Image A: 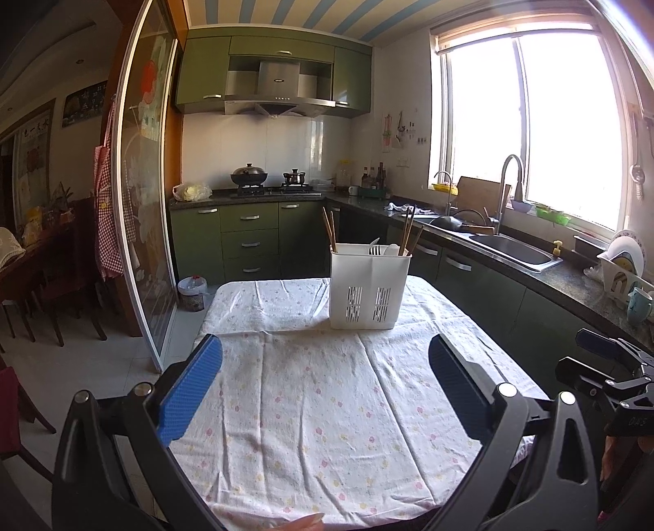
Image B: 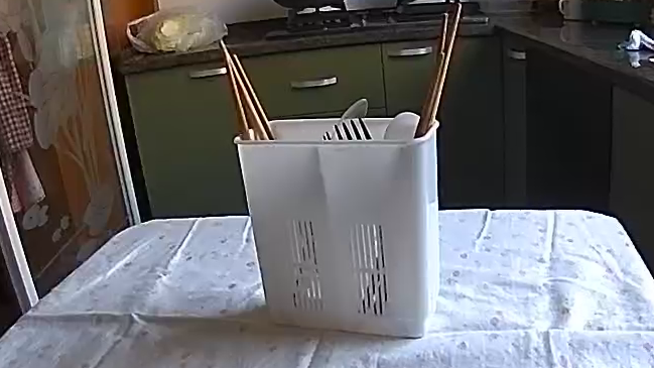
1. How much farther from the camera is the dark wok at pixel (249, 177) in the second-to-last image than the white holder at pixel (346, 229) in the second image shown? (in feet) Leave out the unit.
4.9
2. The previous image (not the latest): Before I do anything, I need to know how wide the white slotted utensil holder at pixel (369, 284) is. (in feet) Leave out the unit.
0.5
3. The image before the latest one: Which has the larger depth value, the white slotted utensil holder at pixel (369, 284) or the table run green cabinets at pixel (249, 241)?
table run green cabinets
